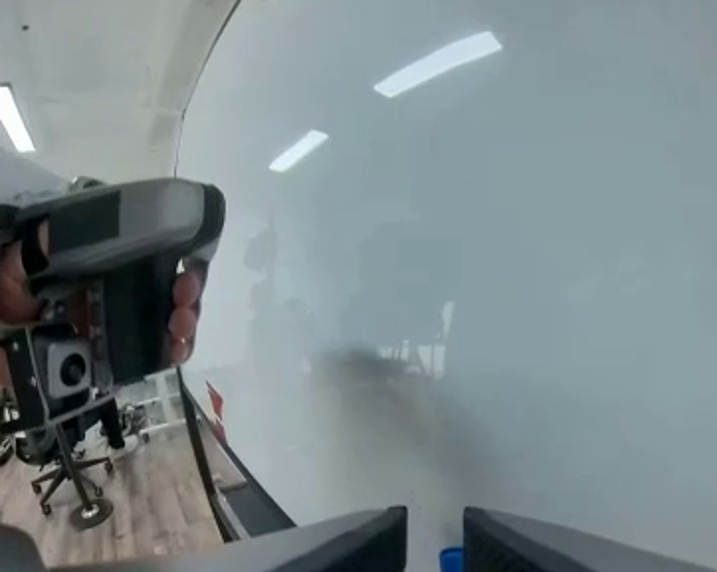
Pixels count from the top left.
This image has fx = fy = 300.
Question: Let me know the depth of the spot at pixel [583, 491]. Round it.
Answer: The camera is 7 centimeters from the spot at pixel [583, 491].

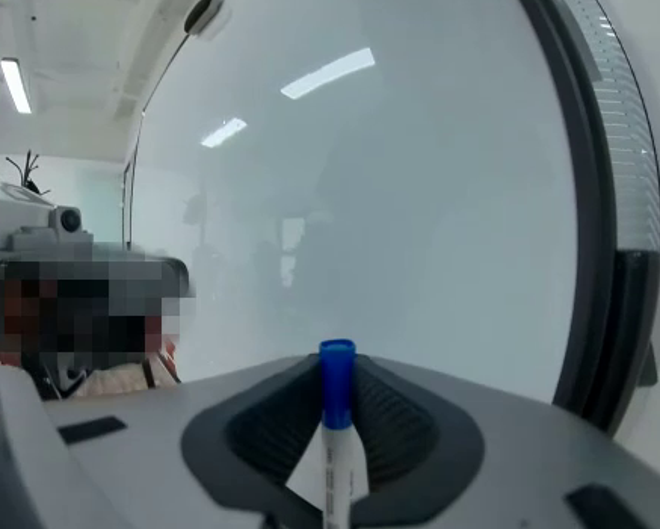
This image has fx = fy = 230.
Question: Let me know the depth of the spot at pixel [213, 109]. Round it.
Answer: The camera is 28 centimeters from the spot at pixel [213, 109].

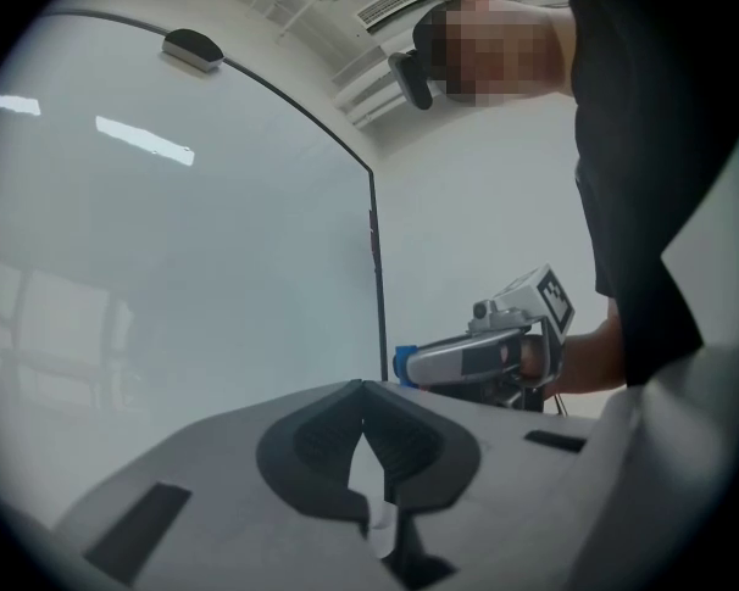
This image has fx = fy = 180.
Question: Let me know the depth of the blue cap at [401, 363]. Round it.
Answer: The camera is 15 centimeters from the blue cap at [401, 363].

